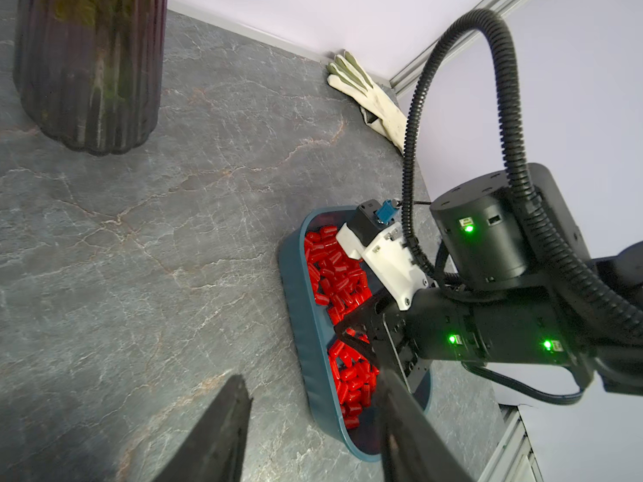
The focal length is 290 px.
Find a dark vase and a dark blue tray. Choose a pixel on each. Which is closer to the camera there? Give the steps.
Dark vase: pixel (91, 16), depth ≈ 17.5 cm
Dark blue tray: pixel (313, 331), depth ≈ 28.7 cm
Compare the depths: 17.5 < 28.7
Closer to the camera: dark vase
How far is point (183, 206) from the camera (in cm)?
30.3
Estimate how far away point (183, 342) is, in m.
0.267
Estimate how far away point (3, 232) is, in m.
0.216
